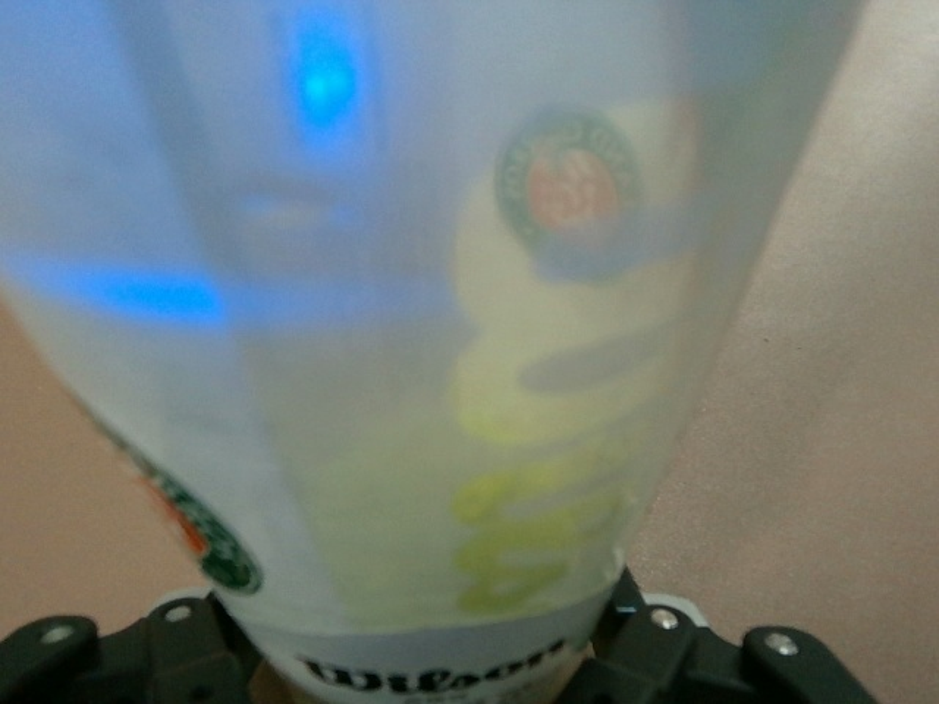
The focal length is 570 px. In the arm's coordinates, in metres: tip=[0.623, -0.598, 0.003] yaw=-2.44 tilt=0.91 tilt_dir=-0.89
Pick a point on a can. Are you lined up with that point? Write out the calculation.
Can: pixel (439, 367)
Where the gripper would land if lowered vertically: (438, 573)
Offset right in the picture ~ 0.004 m
Offset up in the picture ~ -0.010 m (as if seen from straight overhead; perspective puts the point's pixel above the landing spot)
Picture right, in the arm's axes = (cos(yaw), sin(yaw)) = (cos(-2.44), sin(-2.44)) = (-0.764, -0.645)
Picture up, in the arm's axes = (-sin(yaw), cos(yaw)) = (0.645, -0.764)
Move = offset right * picture right + offset up * picture up = 0.004 * (-0.764, -0.645) + (-0.010) * (0.645, -0.764) = (-0.010, 0.005) m
Goal = tip + move = (0.623, -0.598) + (-0.010, 0.005) = (0.613, -0.593) m
Length of the move = sqrt((-0.010)**2 + 0.005**2) = 0.011 m
Lined up (within 0.02 m)? 0.011 < 0.02, so yes
